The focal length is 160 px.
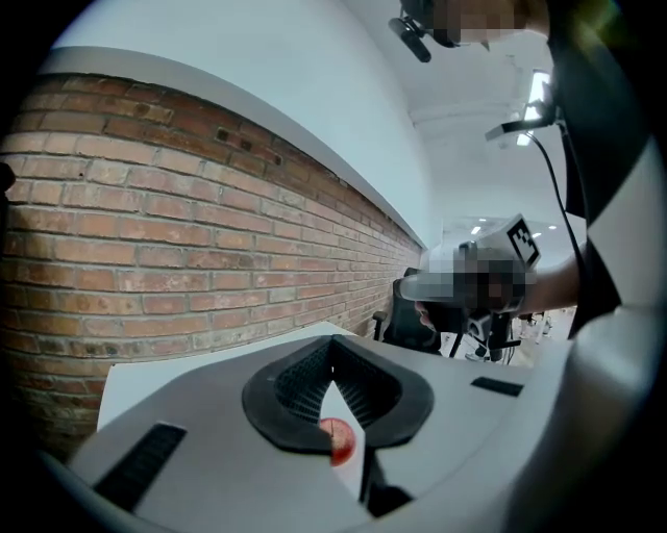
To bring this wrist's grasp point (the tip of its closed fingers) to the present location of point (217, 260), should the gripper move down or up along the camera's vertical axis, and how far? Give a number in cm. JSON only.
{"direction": "up", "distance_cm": 6.3}

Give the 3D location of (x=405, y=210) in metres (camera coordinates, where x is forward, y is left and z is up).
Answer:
(1.179, -0.593, 0.438)

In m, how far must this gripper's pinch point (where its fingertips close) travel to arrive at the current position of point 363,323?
1.091

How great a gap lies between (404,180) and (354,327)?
1192 mm

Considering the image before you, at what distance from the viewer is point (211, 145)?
11.44 inches

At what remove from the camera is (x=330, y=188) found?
2.200 ft

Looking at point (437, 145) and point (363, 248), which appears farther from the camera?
point (437, 145)

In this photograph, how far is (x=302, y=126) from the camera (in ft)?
1.154

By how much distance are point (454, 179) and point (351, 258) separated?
3.229m

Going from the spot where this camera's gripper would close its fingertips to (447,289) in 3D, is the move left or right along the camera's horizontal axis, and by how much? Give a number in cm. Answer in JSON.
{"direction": "right", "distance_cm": 10.7}

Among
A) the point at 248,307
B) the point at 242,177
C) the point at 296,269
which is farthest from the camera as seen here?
the point at 296,269

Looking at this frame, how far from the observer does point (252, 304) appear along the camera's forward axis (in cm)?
45.7

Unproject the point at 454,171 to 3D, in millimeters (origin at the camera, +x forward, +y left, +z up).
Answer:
(2399, -2429, 1864)

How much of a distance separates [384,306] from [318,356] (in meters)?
1.461

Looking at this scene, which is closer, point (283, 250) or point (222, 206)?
point (222, 206)

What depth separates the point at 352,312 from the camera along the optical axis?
960mm

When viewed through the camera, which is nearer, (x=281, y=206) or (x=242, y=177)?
(x=242, y=177)

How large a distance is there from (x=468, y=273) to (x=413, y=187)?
1.561 m

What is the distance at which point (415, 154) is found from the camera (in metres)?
1.431

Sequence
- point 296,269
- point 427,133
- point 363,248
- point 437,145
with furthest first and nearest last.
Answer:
point 437,145 > point 427,133 > point 363,248 > point 296,269

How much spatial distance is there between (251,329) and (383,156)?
3.399 feet

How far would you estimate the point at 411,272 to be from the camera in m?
1.411

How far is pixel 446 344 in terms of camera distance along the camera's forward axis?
2053 mm

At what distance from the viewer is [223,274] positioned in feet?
1.251

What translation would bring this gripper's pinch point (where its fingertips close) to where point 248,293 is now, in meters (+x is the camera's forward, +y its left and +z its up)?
(0.335, 0.267, -0.035)

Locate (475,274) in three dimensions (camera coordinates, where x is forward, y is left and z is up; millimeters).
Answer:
(132, -150, -11)

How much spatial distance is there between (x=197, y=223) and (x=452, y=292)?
50.7cm
